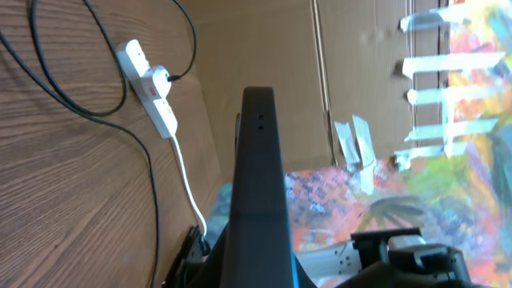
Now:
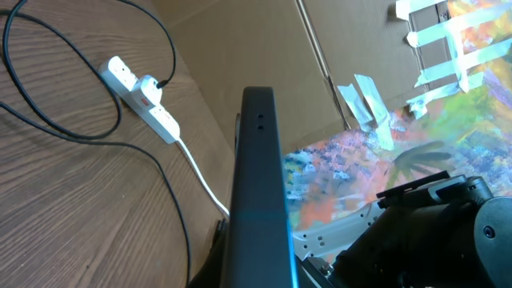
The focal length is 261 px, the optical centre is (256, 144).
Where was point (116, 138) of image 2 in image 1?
[115, 120]
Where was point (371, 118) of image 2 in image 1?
[358, 160]
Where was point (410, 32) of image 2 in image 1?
[411, 89]
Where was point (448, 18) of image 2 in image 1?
[446, 85]
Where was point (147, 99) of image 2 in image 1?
[155, 89]
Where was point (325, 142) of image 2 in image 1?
[310, 172]
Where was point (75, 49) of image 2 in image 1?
[99, 22]
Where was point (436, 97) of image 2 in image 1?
[421, 154]
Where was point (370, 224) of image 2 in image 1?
[341, 263]
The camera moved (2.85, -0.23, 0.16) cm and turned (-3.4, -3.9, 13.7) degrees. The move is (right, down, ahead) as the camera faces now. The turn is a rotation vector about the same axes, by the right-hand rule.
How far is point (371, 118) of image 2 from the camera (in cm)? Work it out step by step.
Match in image 1: (358, 160)
Lens distortion: small
Without the rotation = (358, 160) rotated by (3.4, 3.9, -13.7) degrees = (378, 117)
Parallax in x = 378 - 371 = 7 px, too small to triangulate
Depth by eye ≈ 98.0 cm
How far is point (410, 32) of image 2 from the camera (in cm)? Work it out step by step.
Match in image 1: (411, 89)
Lens distortion: small
Without the rotation = (411, 89) rotated by (3.4, 3.9, -13.7) degrees = (418, 30)
Parallax in x = 418 - 410 = 8 px, too small to triangulate
Depth by eye ≈ 87.0 cm
